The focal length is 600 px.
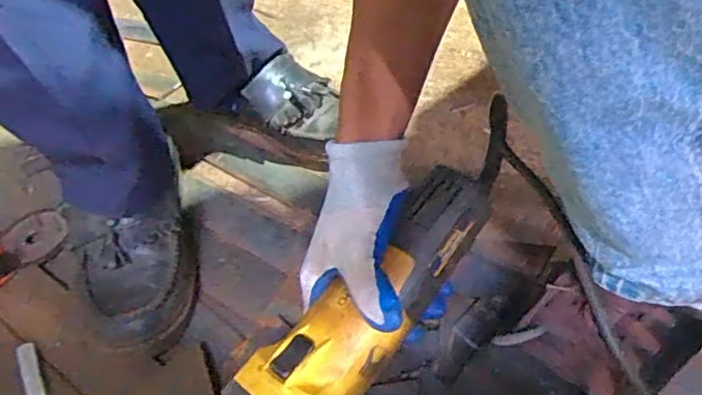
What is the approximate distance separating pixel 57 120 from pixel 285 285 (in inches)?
8.59

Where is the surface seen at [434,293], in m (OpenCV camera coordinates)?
(0.061, 0.068, 0.424)

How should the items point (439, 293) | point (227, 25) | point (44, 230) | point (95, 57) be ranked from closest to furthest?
point (439, 293), point (95, 57), point (227, 25), point (44, 230)

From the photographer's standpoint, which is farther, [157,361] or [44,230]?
[44,230]

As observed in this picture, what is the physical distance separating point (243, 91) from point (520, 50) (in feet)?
1.576

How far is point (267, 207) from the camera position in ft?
2.096

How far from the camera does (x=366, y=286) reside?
373 millimetres

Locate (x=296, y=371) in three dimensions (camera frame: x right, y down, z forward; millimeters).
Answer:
(-31, 104, 373)

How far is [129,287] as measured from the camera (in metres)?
0.521

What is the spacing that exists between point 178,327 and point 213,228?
5.05 inches

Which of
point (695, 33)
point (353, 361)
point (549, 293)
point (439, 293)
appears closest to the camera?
point (695, 33)

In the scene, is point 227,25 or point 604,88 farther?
point 227,25

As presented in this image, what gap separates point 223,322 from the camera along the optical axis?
532mm

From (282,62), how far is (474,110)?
224mm

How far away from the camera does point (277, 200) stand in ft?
2.108

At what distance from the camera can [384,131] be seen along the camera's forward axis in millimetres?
410

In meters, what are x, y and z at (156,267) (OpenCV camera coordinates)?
(-0.159, 0.057, 0.530)

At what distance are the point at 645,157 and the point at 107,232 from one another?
1.443 ft

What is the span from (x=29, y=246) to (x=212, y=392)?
0.931 ft

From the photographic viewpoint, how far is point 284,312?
0.520 meters

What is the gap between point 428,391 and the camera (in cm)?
43.8

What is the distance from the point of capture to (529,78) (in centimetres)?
22.0

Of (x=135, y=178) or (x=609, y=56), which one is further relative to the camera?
(x=135, y=178)
